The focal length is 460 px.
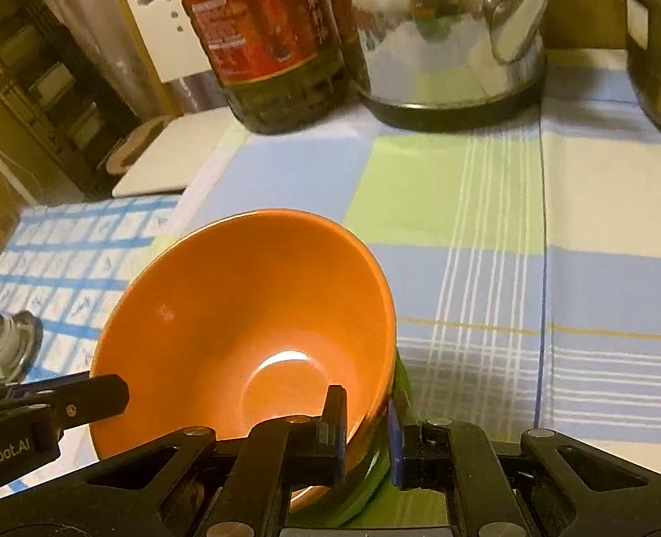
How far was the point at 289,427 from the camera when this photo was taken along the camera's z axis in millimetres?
94

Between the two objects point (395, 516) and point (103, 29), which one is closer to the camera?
point (395, 516)

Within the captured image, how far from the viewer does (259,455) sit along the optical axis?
0.264ft

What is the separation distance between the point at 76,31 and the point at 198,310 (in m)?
2.18

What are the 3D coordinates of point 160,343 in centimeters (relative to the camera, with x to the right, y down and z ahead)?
(-8.1, 3.5, 21.0)

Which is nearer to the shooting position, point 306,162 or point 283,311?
point 283,311

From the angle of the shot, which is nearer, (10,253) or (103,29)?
(10,253)

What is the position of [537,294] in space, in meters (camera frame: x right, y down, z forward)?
(0.149, 0.018, 0.313)

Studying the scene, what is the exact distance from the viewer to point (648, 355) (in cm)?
25.2

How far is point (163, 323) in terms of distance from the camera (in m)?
0.21

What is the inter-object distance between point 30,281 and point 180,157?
0.56 metres

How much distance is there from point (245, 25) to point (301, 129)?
0.491 ft

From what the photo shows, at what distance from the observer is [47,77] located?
5.632ft

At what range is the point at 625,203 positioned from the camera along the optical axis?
33.3 cm

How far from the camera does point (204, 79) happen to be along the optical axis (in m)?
1.75

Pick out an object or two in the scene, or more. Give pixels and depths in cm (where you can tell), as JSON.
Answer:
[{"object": "pastel checked cloth", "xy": [584, 245], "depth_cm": 32.4}, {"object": "green bowl", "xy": [376, 471]}]

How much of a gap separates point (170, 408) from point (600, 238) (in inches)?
12.73

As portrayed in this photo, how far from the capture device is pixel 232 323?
0.737ft
